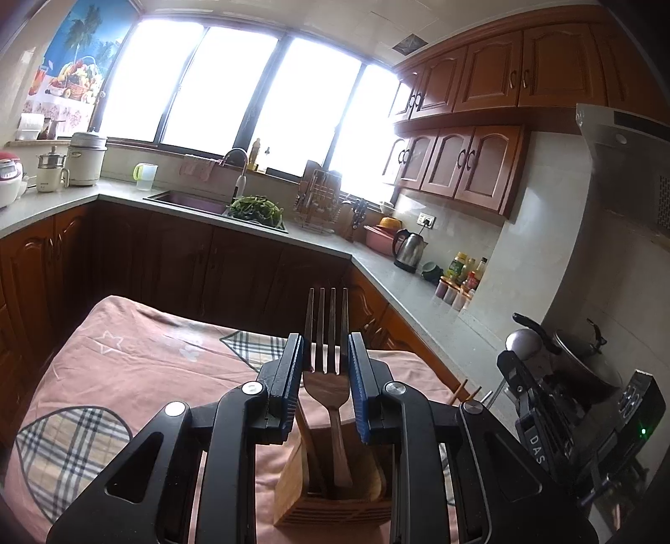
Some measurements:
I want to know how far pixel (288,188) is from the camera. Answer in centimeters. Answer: 167.3 cm
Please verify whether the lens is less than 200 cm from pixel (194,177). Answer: yes
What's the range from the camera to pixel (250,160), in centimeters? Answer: 155.4 cm
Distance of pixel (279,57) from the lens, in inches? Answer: 56.9 in
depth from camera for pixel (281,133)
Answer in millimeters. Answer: 1714 mm
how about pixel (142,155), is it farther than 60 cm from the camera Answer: yes
